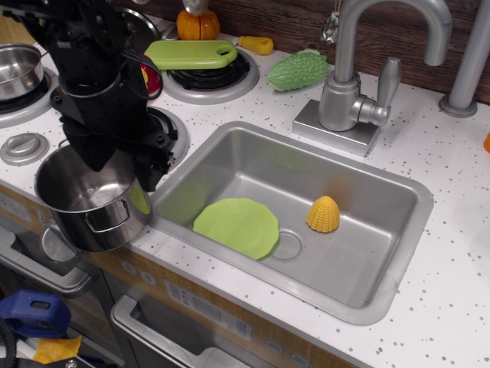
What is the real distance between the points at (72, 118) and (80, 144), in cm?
2.1
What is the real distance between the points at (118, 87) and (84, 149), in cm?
8.3
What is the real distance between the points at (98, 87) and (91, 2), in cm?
5.9
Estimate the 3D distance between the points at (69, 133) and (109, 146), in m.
0.051
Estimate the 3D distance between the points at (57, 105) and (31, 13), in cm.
14.4
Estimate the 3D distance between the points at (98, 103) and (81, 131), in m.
0.066
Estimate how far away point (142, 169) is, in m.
0.346
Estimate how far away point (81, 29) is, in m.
0.276
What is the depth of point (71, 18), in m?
0.244
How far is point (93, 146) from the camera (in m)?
0.384
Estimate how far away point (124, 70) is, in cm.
31.4
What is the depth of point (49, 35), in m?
0.273
